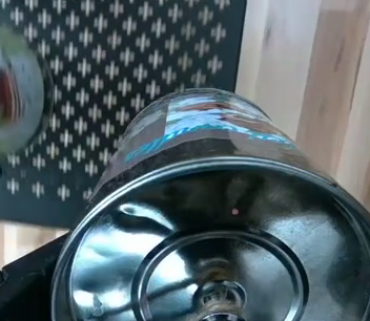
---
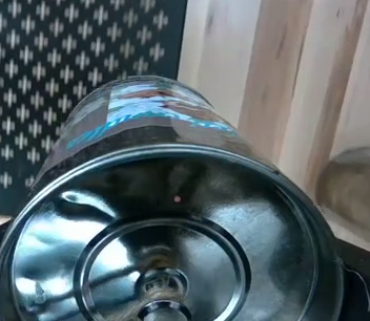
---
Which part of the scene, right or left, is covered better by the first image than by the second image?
left
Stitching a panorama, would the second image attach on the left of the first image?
no
